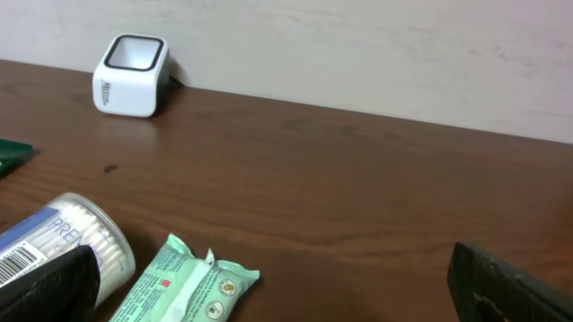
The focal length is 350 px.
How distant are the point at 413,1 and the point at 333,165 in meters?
0.286

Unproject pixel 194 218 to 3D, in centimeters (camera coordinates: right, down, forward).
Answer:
(-9.1, 5.7, 34.1)

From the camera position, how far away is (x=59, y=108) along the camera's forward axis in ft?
1.575

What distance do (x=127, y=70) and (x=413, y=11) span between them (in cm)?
43.4

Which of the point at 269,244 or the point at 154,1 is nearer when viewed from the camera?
the point at 269,244

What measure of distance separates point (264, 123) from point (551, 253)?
38.1cm

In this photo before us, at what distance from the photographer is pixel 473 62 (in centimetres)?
57.1

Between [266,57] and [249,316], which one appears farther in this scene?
[266,57]

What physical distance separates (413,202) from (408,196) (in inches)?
0.52

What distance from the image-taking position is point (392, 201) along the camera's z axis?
0.415 m

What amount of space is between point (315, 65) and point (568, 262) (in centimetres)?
41.4

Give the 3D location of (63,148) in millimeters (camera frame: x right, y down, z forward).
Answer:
(-269, -15, 403)

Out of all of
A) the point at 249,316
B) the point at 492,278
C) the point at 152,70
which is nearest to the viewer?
the point at 492,278

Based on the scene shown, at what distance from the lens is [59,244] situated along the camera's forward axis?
20.3 cm

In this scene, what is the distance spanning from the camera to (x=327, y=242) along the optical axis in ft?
1.127

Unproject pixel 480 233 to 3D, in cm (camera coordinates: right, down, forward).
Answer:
(21.1, 7.9, 39.2)

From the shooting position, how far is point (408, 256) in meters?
0.345

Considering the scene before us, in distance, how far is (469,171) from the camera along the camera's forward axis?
504mm

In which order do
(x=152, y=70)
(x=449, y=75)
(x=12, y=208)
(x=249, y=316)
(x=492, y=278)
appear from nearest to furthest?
1. (x=492, y=278)
2. (x=249, y=316)
3. (x=12, y=208)
4. (x=152, y=70)
5. (x=449, y=75)

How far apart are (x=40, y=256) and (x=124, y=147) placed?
0.815 ft

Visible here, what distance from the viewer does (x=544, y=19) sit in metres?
0.533

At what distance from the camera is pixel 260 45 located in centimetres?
56.9

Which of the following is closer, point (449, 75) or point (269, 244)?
point (269, 244)
